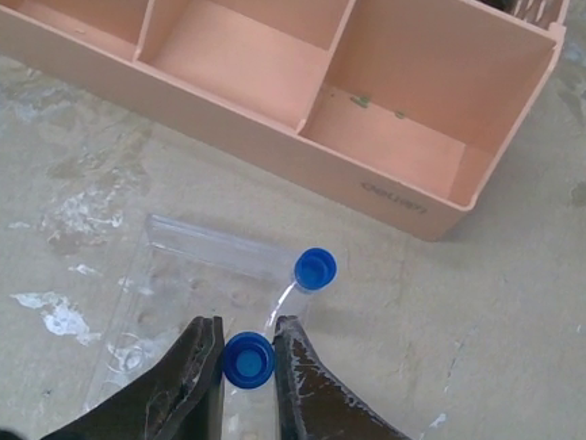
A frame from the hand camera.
Distance to the spot at pixel [341, 168] exceeds distance to the spot at pixel [278, 343] by how much (millimeters)? Just the number. -> 140
please estimate depth for the spot at pixel [104, 191]
In millimeters, please. Just the number. -> 276
please estimate depth for the spot at pixel [184, 247]
In millimeters, please. Just the number. -> 272
Give the depth of the spot at pixel [493, 111] relative to the camera. In millimeters, please. Just the number. -> 279
